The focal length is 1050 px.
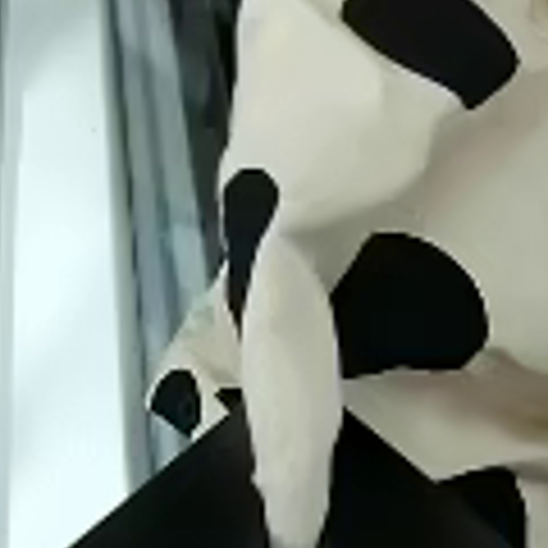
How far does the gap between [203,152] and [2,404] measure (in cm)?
19.4

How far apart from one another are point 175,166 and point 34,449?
18.9 cm

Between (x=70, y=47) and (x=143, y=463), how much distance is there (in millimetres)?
329

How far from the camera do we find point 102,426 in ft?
1.52

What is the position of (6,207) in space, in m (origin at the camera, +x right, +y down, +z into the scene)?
(-0.154, -0.038, 0.606)

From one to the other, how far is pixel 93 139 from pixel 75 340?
14.3 cm

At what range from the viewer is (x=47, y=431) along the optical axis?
0.48m

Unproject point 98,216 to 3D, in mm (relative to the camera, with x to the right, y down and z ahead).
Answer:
(-93, -30, 558)

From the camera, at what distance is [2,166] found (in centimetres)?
63.3

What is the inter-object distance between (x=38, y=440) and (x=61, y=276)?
99 millimetres

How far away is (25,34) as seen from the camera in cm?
71.8

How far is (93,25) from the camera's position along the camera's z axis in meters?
0.68

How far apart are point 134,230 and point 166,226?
1.7cm

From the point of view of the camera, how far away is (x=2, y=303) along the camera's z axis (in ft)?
1.82

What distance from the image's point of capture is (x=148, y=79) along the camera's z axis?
2.108ft

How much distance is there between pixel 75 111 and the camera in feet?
2.05

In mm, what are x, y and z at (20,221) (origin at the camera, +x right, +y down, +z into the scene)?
(-142, -29, 590)

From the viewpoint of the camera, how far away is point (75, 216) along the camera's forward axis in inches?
22.29
